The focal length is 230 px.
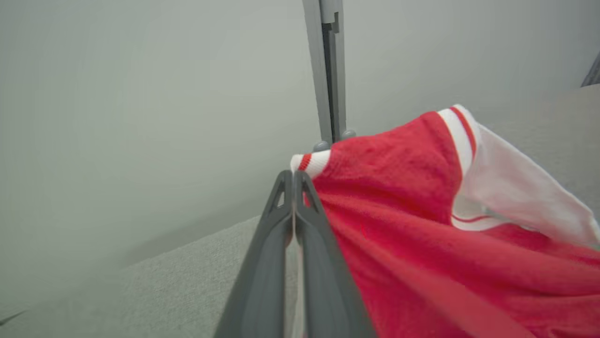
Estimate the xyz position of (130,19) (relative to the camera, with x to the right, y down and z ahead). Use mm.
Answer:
(-243, -202, 319)

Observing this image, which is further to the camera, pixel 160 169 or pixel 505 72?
pixel 505 72

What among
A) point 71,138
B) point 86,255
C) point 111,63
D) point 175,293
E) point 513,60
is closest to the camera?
point 175,293

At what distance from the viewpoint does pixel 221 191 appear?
517 mm

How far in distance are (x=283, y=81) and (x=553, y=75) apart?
0.785 metres

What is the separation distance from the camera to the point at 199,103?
0.416 m

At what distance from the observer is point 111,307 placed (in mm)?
229

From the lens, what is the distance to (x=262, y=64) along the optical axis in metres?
0.407

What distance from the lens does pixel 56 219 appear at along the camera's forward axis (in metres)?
0.415

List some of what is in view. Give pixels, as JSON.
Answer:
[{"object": "grey post", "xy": [327, 71]}, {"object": "garment", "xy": [403, 197]}]

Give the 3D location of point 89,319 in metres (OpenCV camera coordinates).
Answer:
(-0.219, 0.166, 0.224)

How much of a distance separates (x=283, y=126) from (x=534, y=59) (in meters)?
0.680

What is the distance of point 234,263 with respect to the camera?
0.788 ft

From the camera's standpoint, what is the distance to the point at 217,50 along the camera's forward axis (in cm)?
37.4

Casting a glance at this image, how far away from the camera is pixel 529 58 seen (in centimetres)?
56.4

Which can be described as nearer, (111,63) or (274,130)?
(111,63)

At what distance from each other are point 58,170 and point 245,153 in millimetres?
348

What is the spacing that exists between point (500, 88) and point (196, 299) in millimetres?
815
